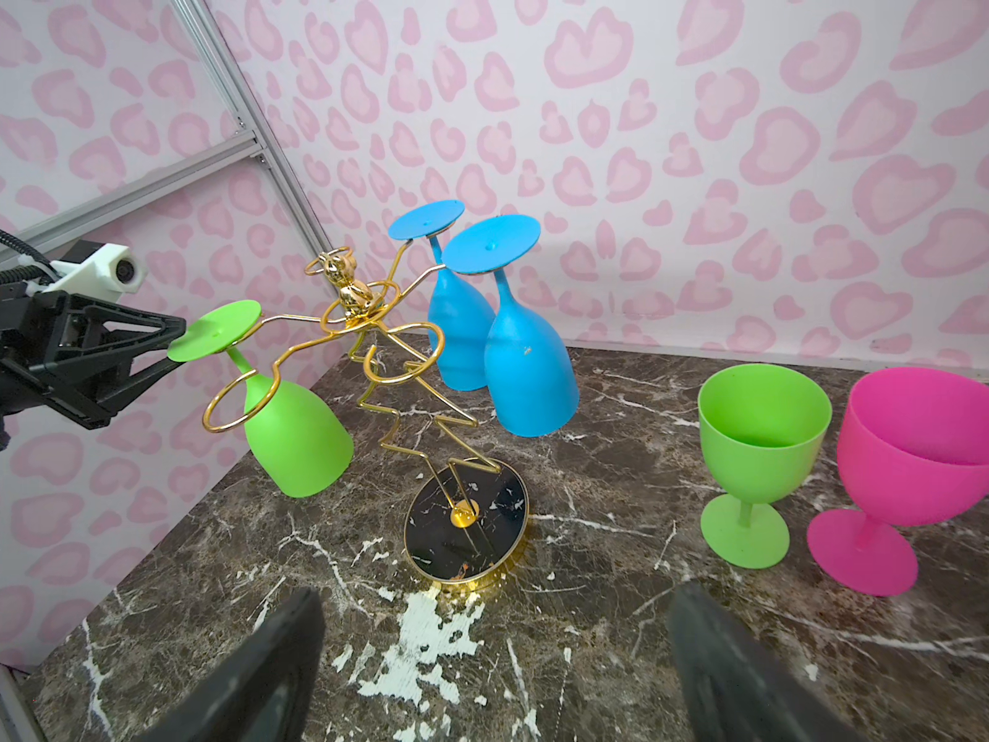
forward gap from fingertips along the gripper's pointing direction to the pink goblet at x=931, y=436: 18.7 centimetres
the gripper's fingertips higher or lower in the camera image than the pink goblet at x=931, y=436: lower
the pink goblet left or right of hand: right
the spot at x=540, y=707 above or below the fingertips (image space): below
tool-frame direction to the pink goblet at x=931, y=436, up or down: down
